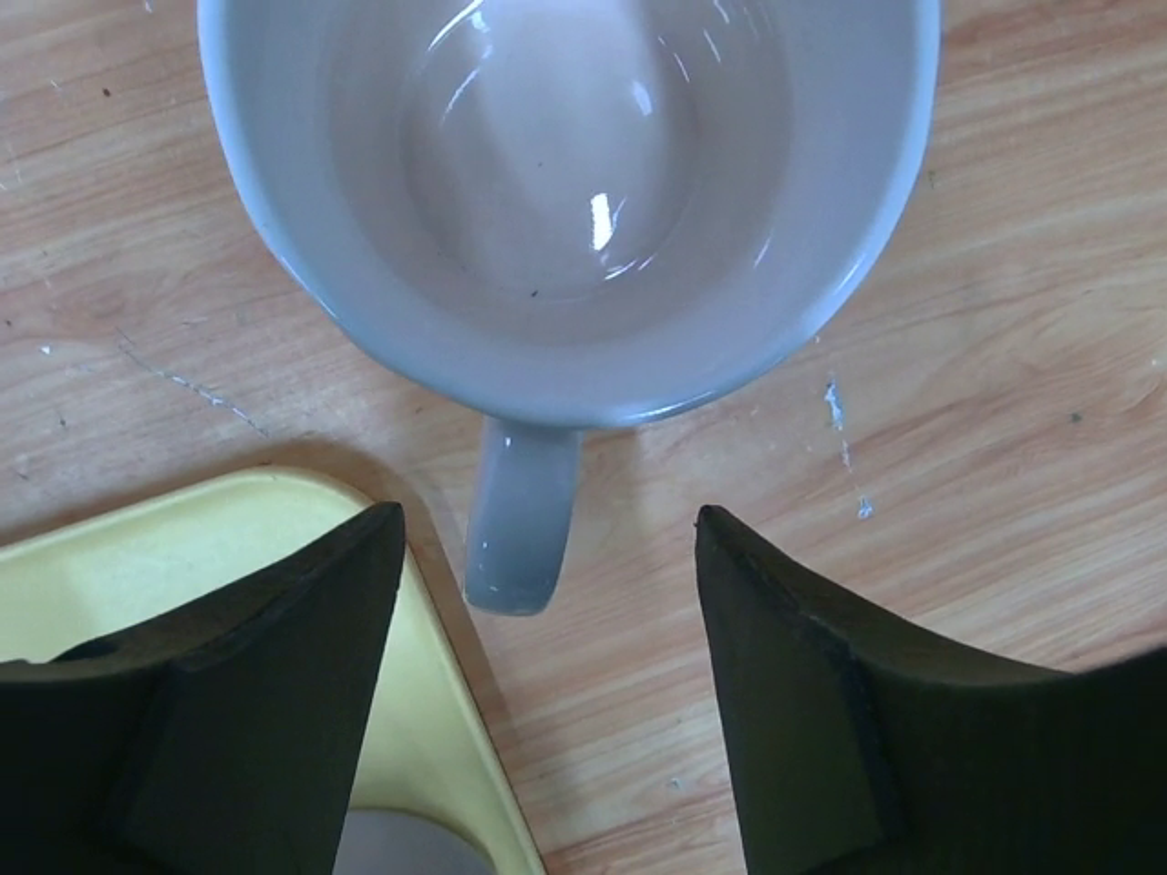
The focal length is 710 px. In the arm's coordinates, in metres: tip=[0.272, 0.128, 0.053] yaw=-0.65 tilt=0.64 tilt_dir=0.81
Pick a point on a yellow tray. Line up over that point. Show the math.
Yellow tray: at (82, 582)
Going straight down, the gripper lands at: (547, 526)
Offset right in the picture ≈ -0.118 m
Offset up in the picture ≈ -0.026 m
Picture right, in the arm's axes = (cos(yaw), sin(yaw)) = (cos(-0.65), sin(-0.65)) = (0.796, -0.605)
Picture up, in the arm's axes = (-sin(yaw), cos(yaw)) = (0.605, 0.796)
Move = offset right × picture right + offset up × picture up = -0.118 × (0.796, -0.605) + (-0.026) × (0.605, 0.796) = (-0.110, 0.051) m
New position = tip + move = (0.272, 0.128) + (-0.110, 0.051) = (0.162, 0.179) m
Length of the move = √((-0.110)² + 0.051²) = 0.121 m
Lined up before moving (within 0.02 m)? 0.121 ≥ 0.02, so no
